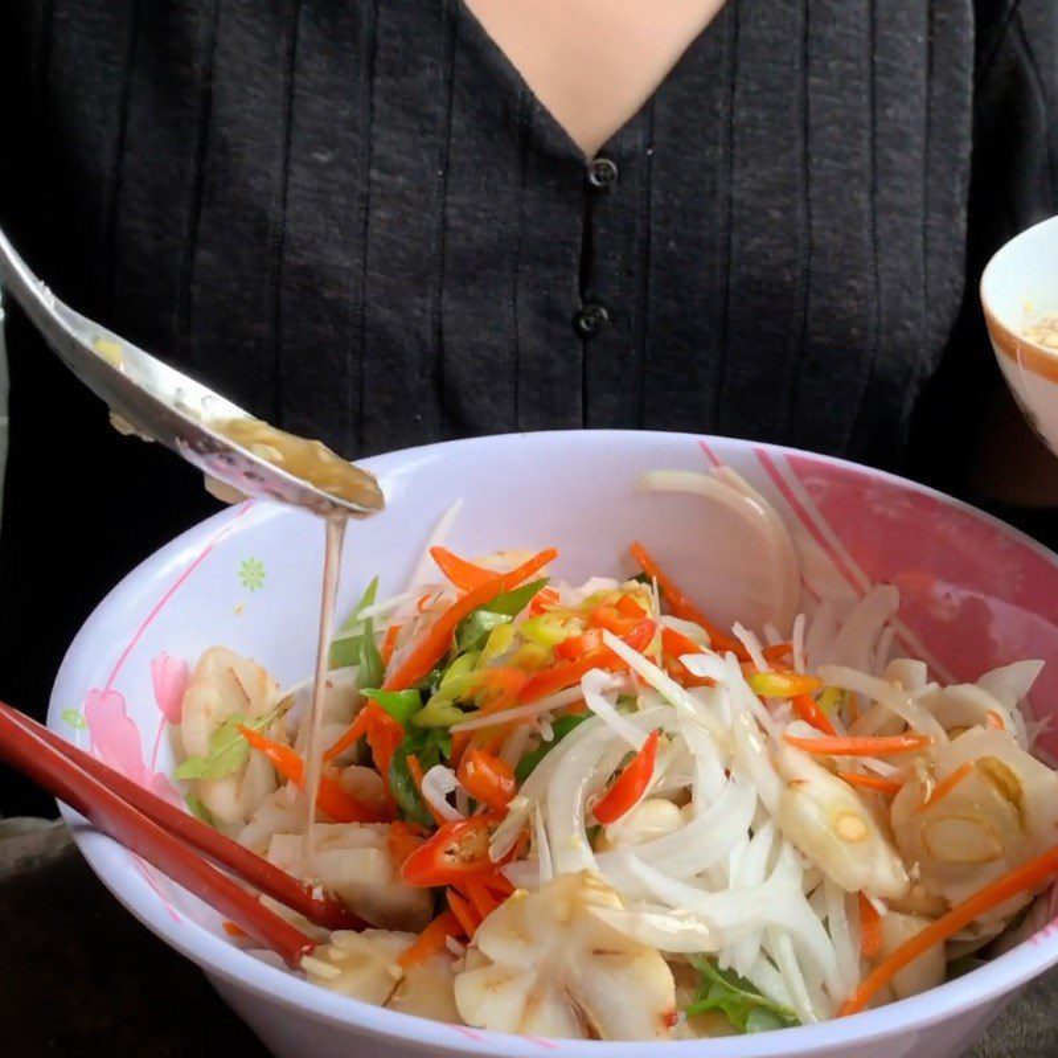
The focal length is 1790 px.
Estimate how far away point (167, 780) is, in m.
0.423
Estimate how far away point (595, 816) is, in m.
0.401
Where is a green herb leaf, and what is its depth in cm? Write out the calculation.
Pixel: (228, 746)
Edge pixels: (175, 778), (290, 698)
Size in the image = sqrt((290 - 175)^2 + (778 - 698)^2) = 140 px
Physical size: about 3.3 cm
Distance = focal length * physical size / size in the image = 1790 * 3.3 / 140 = 42.2 cm
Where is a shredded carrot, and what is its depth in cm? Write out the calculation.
Pixel: (452, 620)
Edge pixels: (384, 688), (553, 548)
Size in the image = sqrt((553 - 384)^2 + (688 - 548)^2) = 219 px
Physical size: about 5.5 cm
Distance = focal length * physical size / size in the image = 1790 * 5.5 / 219 = 45.0 cm
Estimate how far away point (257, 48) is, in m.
0.506
